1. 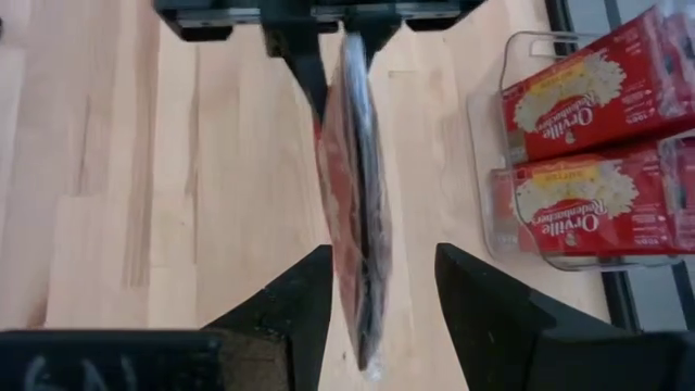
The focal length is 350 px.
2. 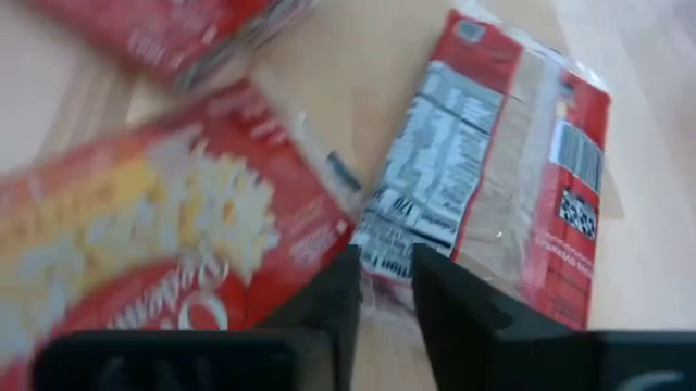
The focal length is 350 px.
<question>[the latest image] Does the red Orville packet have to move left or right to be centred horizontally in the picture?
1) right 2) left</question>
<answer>1) right</answer>
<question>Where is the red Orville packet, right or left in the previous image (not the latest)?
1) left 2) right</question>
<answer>2) right</answer>
